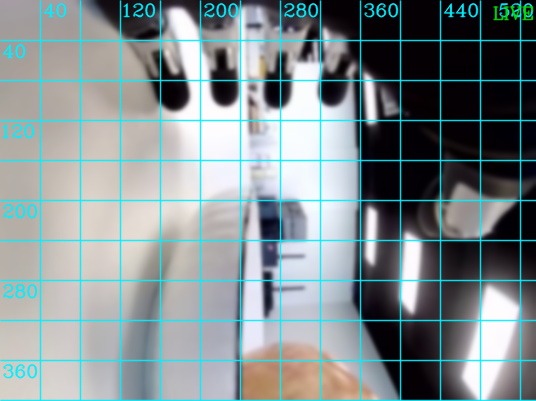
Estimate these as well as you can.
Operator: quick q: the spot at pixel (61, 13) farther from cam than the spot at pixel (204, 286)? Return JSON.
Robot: {"estimate": false}
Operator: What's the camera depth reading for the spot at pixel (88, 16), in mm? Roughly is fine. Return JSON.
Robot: {"estimate_mm": 70}
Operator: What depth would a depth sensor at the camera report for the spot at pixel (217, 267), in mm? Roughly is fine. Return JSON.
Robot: {"estimate_mm": 99}
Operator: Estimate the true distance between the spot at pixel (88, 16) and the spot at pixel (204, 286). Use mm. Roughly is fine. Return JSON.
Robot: {"estimate_mm": 81}
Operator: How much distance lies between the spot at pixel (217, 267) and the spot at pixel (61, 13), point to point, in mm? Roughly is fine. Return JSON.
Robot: {"estimate_mm": 81}
